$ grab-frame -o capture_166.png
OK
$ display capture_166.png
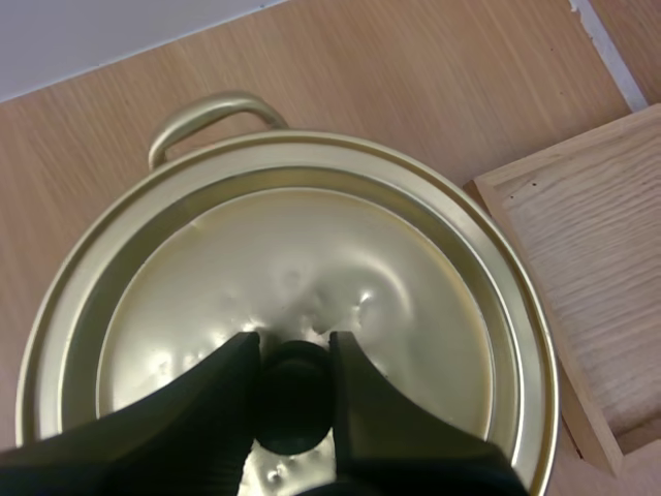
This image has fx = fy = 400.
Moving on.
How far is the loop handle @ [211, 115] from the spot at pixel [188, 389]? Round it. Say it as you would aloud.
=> Nine centimetres
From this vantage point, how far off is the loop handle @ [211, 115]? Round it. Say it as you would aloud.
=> Fourteen centimetres
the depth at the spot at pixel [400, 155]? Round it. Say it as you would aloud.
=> Fourteen centimetres
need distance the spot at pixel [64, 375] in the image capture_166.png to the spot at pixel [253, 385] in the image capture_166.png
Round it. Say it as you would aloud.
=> Six centimetres
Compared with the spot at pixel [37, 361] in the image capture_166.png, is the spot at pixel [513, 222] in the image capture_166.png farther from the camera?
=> Yes
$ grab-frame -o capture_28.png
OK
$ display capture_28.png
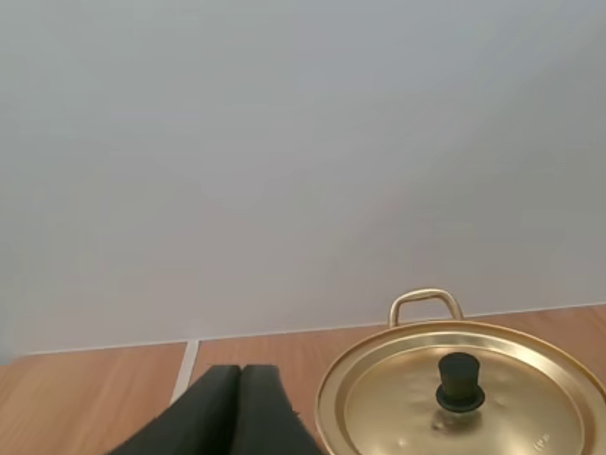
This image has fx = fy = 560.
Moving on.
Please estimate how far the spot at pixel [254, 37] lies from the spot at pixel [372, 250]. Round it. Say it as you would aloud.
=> Twenty-one centimetres
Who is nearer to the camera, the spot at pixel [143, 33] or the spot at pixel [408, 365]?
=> The spot at pixel [408, 365]
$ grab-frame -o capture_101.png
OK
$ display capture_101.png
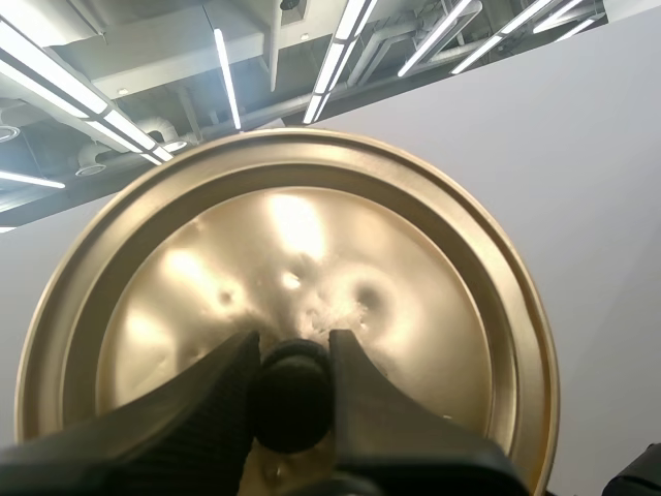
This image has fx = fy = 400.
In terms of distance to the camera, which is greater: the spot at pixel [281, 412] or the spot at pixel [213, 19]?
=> The spot at pixel [213, 19]
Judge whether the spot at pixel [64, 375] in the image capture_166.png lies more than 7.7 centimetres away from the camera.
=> Yes
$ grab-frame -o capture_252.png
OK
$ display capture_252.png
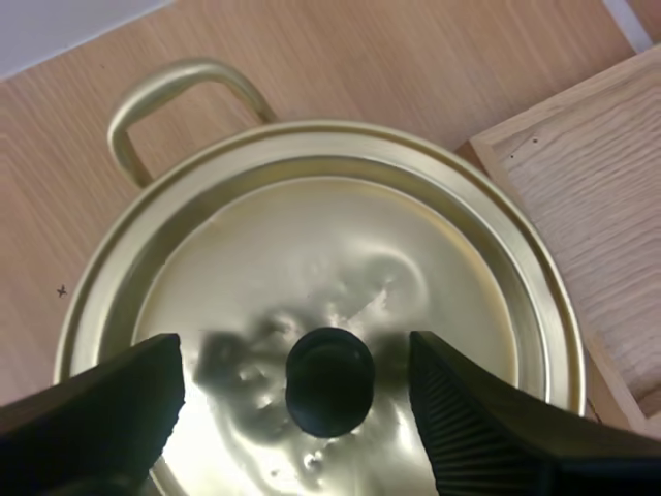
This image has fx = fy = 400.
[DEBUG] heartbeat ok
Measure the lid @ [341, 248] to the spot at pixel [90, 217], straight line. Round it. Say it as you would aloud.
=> Fifteen centimetres
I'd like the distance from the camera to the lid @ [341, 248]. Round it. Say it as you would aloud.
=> Fourteen centimetres
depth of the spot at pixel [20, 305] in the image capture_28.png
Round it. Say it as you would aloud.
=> Fifty-four centimetres
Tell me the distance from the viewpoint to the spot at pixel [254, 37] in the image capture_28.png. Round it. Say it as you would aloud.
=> Forty-four centimetres
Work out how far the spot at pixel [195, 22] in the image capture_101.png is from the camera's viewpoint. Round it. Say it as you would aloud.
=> Two hundred forty-three centimetres
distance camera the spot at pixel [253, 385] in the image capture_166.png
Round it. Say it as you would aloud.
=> Eleven centimetres
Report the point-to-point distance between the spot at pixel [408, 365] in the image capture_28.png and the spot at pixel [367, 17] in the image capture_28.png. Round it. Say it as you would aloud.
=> Twenty-six centimetres
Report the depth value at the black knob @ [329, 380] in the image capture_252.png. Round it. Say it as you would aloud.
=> Ten centimetres
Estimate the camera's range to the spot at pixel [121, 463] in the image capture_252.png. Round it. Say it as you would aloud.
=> Nine centimetres
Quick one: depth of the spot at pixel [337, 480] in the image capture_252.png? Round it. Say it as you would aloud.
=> Thirteen centimetres
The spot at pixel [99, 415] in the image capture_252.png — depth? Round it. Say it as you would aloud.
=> Eight centimetres
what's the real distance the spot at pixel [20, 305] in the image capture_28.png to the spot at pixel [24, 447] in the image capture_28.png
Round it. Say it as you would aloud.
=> Fifteen centimetres
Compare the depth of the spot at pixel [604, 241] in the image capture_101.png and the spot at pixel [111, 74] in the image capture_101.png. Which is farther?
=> The spot at pixel [111, 74] in the image capture_101.png
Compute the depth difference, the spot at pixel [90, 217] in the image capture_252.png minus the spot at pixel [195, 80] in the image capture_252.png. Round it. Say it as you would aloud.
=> Eight centimetres
